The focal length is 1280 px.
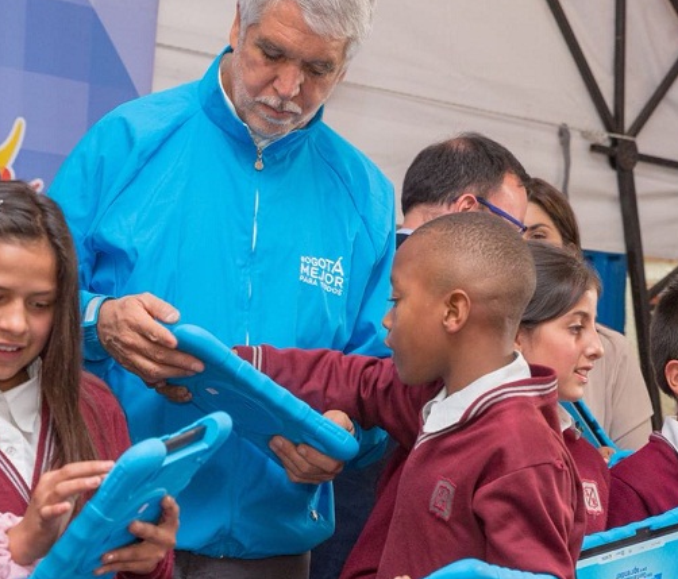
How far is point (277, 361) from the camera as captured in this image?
7.18ft

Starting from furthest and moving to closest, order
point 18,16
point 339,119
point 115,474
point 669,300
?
1. point 339,119
2. point 18,16
3. point 669,300
4. point 115,474

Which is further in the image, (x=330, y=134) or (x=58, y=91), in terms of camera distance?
(x=58, y=91)

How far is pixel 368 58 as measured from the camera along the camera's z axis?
4986 millimetres

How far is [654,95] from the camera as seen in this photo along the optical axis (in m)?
5.93

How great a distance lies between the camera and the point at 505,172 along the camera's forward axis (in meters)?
2.94

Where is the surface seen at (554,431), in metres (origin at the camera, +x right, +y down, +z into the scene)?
(0.34, 0.22, 1.99)

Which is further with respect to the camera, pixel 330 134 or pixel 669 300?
pixel 669 300

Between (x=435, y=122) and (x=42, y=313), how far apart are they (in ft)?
11.3

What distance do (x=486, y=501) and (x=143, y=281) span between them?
2.50 ft

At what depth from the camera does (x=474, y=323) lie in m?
2.03

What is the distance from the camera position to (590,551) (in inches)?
89.0

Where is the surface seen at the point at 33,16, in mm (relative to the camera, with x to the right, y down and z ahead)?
(-907, -809, 3826)

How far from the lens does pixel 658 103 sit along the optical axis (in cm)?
594

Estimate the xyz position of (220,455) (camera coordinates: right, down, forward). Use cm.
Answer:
(-21, 29, 223)

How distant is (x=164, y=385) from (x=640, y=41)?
4.39 meters

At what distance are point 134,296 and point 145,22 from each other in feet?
7.47

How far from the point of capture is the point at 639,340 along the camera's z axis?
5.84m

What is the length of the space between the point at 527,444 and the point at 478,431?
8 centimetres

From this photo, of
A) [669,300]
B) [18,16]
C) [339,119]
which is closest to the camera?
[669,300]

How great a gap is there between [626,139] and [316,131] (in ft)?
11.7

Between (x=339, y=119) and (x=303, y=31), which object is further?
(x=339, y=119)

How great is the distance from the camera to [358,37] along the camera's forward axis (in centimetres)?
230
